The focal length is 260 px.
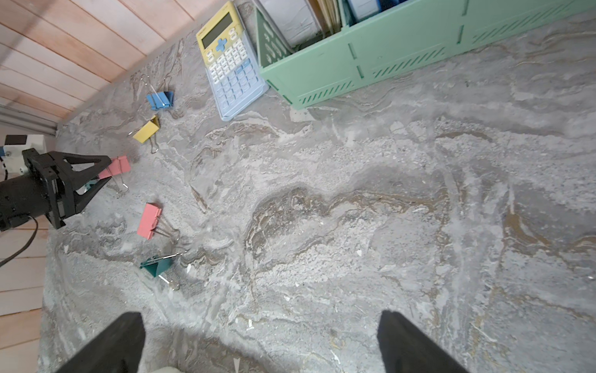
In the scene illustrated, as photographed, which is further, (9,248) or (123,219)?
(9,248)

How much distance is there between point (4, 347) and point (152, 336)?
48.6 cm

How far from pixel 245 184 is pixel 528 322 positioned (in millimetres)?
287

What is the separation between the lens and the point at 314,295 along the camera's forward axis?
0.289 m

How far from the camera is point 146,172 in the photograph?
0.436 metres

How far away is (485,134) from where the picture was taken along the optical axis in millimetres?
248

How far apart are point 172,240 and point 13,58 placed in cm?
51.1

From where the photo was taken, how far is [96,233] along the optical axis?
47.8cm

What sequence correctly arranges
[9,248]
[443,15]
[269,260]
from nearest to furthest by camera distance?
[443,15]
[269,260]
[9,248]

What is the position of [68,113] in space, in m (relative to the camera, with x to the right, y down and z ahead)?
(-0.607, -0.179, 0.603)

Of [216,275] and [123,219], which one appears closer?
[216,275]

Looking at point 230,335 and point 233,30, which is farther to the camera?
point 233,30

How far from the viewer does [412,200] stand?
263mm

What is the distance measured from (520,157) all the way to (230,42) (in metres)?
0.350

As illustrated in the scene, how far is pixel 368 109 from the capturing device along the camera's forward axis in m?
0.290

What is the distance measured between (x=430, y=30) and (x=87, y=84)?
70.1cm

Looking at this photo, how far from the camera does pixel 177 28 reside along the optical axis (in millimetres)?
468

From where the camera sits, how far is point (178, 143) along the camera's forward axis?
40.7cm

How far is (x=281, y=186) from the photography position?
32.1cm

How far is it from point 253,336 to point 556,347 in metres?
0.261

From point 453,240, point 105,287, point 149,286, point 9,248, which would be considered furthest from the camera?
point 9,248

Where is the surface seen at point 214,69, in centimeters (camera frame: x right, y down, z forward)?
(-12.7, -16.3, 37.0)

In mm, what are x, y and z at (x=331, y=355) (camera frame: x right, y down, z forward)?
(31, 159, 275)
